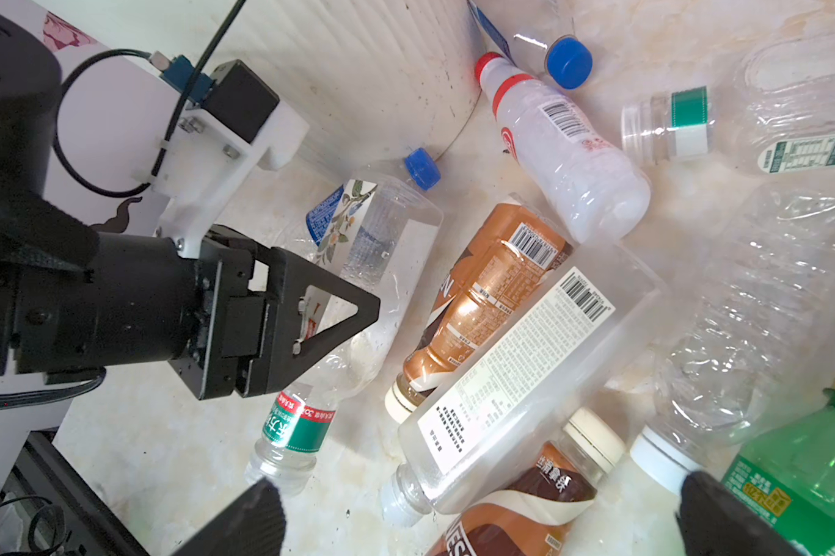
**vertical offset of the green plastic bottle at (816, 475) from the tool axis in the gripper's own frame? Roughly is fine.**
2 in down.

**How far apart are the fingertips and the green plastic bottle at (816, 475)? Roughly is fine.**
6 in.

